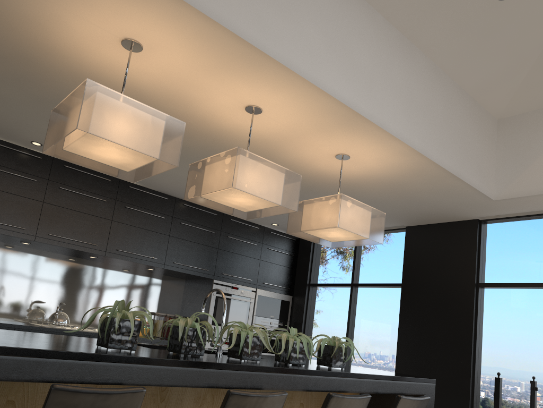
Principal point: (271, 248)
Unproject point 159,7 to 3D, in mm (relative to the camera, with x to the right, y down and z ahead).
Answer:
(-555, -1191, 2315)

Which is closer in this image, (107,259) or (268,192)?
(268,192)

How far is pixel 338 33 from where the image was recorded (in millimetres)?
3004

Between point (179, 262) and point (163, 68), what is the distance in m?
3.09

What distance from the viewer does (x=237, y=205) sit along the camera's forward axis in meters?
3.21

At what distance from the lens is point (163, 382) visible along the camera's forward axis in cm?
204

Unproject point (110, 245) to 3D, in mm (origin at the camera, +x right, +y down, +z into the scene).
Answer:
(-1760, -41, 5103)

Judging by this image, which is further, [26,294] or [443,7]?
[26,294]

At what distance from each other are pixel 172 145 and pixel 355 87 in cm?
134

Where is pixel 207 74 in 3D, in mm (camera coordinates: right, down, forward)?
(-394, -1067, 2862)

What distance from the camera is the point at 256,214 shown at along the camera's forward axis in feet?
11.1

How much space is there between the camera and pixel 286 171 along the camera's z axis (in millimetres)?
3027

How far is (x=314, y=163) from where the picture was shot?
4061 millimetres

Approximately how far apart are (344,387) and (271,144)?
1977 millimetres

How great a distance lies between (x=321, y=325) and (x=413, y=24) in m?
4.10

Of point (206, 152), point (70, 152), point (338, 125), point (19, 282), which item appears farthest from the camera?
point (19, 282)

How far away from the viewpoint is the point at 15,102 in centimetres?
362

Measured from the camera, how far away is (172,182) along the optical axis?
16.8 feet

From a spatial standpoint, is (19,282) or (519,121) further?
(19,282)

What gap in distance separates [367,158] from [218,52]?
1640 millimetres

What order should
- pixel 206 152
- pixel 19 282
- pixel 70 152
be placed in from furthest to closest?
1. pixel 19 282
2. pixel 206 152
3. pixel 70 152

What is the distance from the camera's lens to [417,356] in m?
5.20

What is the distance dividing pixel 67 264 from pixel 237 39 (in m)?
3.92
